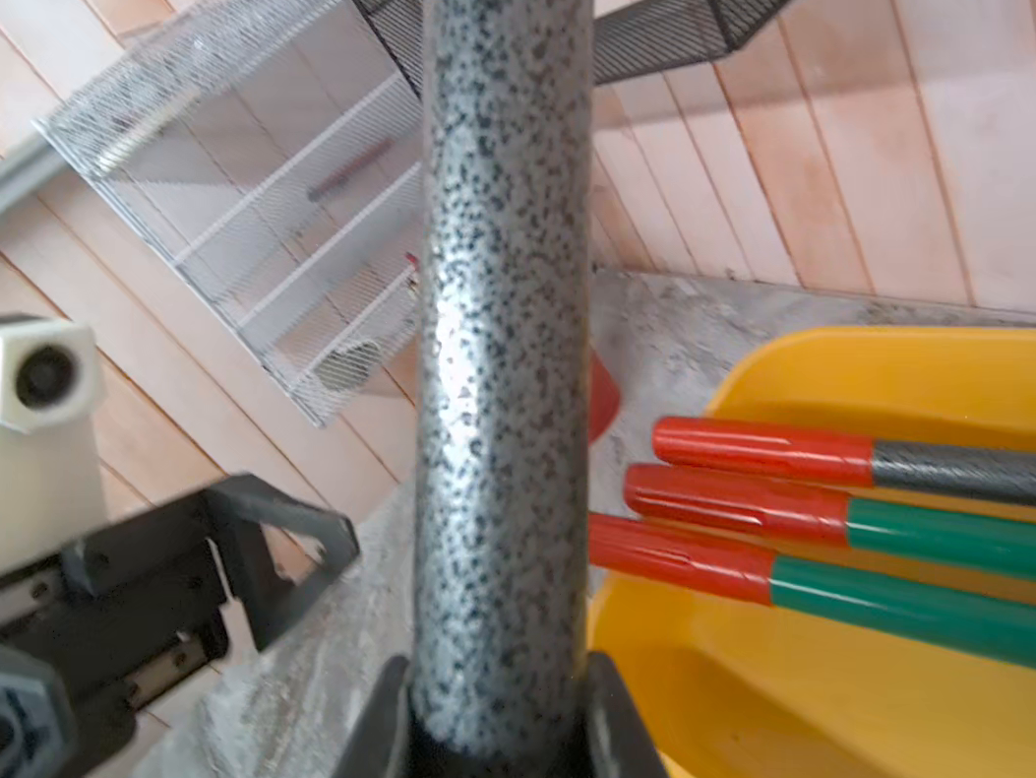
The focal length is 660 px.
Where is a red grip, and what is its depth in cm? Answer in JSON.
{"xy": [741, 446], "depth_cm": 34.7}
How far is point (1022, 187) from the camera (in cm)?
40.9
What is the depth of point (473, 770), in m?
0.072
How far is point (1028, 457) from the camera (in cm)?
27.9
